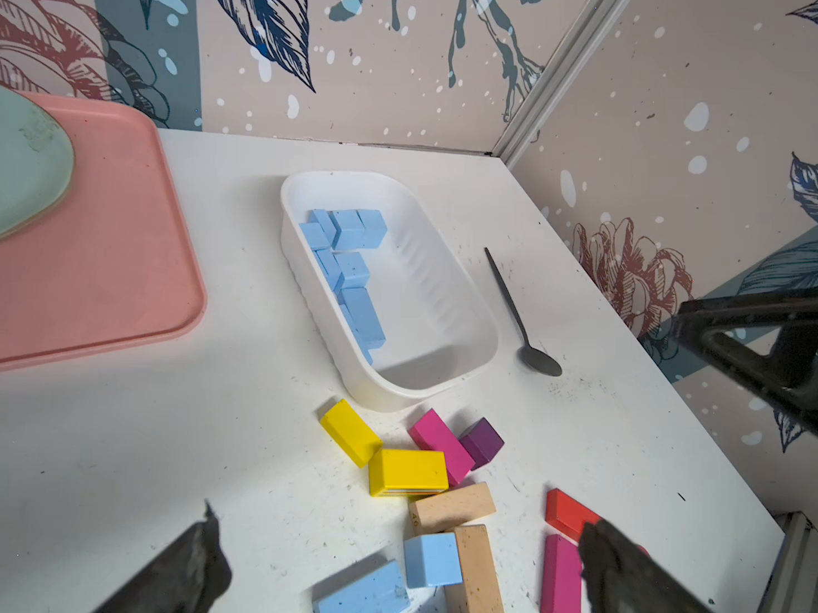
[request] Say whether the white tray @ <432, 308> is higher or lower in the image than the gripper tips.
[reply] In the image, the white tray @ <432, 308> appears higher than the gripper tips.
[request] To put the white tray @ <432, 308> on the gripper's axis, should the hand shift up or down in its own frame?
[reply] In the tool frame, pointing straight at the white tray @ <432, 308> requires the gripper to move down.
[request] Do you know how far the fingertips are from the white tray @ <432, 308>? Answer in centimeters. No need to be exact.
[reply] I estimate 35 cm.
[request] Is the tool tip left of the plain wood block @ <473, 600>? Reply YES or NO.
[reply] YES
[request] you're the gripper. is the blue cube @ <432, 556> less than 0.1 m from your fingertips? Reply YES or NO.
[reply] NO
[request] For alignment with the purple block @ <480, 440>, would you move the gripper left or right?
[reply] Easy: right.
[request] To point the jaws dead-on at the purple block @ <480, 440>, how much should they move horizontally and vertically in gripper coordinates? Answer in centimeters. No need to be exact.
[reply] Aligning the claw with the purple block @ <480, 440> in the gripper's frame takes 7 cm to the right and 15 cm down.
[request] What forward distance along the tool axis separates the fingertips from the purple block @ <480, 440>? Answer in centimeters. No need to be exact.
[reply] Approx. 20 cm.
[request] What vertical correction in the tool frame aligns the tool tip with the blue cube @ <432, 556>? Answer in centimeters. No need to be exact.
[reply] The gripper's vertical error to the blue cube @ <432, 556>, expressed in its own frame, is 17 cm down.
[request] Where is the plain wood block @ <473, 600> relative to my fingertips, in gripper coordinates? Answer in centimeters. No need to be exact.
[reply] Move the gripper 5 cm to the right, 19 cm down and 9 cm forward.
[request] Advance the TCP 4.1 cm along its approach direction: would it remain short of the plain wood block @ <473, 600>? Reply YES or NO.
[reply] YES
